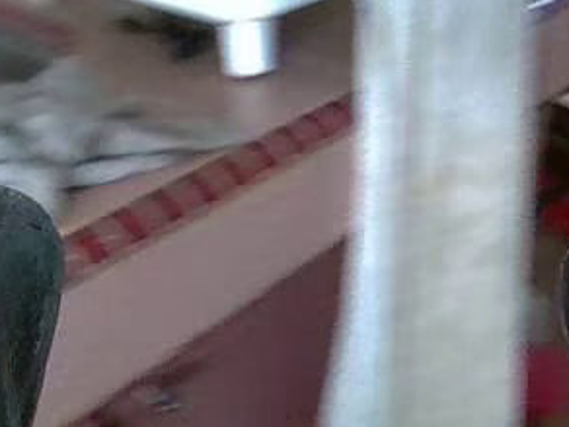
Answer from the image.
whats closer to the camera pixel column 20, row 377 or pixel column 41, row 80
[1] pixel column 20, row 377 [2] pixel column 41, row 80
[1] pixel column 20, row 377
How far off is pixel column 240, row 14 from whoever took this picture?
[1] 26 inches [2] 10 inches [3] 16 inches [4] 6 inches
[3] 16 inches
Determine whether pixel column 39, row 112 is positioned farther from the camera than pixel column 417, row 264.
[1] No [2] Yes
[1] No
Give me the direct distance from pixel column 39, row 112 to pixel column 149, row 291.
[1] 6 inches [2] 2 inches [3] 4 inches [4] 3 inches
[3] 4 inches
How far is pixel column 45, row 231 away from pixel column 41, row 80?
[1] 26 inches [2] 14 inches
[2] 14 inches
